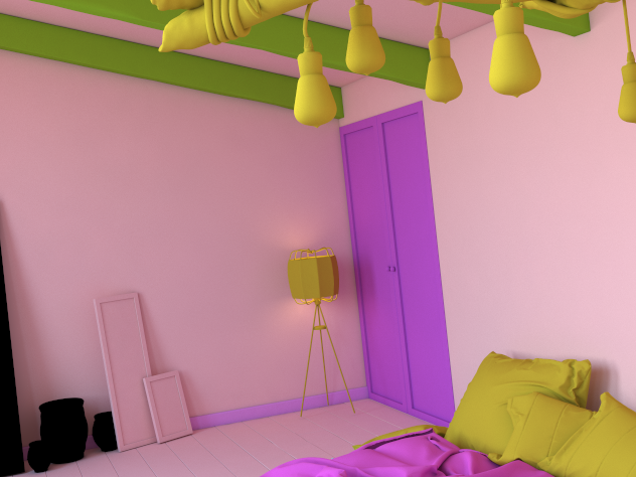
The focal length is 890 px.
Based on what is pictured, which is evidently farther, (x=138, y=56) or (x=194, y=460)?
(x=138, y=56)

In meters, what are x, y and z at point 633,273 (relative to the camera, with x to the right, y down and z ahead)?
(1.70, 0.19, 4.90)

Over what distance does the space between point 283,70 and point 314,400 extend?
303cm

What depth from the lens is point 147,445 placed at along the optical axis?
7.53m

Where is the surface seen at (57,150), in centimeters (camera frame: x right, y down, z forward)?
(-222, -75, 752)

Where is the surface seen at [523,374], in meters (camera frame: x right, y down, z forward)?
(1.21, 0.80, 5.33)

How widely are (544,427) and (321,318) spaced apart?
370cm

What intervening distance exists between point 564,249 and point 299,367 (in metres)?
3.47

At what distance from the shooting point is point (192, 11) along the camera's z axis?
2.18 m

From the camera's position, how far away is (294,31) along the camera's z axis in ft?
20.7

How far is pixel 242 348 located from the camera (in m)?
8.09

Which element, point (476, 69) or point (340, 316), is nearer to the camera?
point (476, 69)

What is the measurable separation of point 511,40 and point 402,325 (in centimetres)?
600

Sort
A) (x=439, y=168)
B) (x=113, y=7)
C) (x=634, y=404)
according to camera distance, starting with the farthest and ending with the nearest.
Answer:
(x=439, y=168), (x=113, y=7), (x=634, y=404)

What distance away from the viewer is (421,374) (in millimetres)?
7466

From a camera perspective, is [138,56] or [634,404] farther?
[138,56]

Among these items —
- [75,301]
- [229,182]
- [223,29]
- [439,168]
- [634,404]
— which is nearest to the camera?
[223,29]

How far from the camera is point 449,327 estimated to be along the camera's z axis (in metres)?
6.89

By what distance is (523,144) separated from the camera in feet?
18.7

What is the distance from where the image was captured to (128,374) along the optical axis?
754cm

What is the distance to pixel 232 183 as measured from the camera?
8.06 m

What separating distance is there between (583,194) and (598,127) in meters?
0.41

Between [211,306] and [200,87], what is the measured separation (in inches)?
77.1
